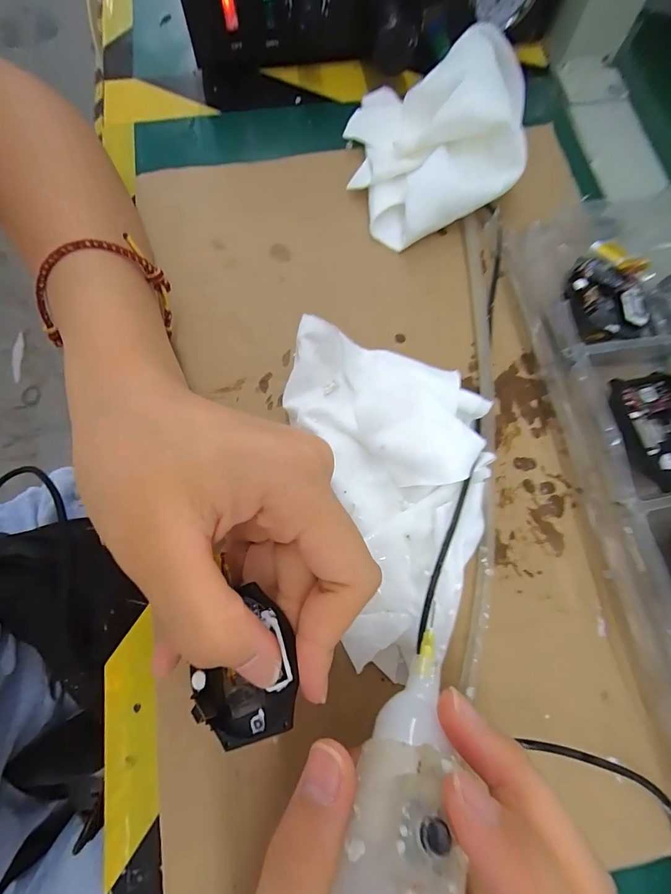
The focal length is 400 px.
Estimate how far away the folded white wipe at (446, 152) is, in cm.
22.5
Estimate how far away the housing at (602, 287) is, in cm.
18.8
